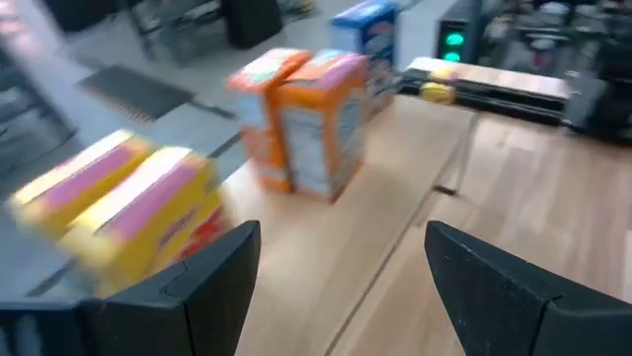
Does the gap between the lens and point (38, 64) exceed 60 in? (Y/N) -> Y
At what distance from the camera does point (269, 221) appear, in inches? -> 12.0 in
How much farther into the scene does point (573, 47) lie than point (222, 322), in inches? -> 76.3 in
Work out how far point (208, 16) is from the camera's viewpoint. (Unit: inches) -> 132.4 in
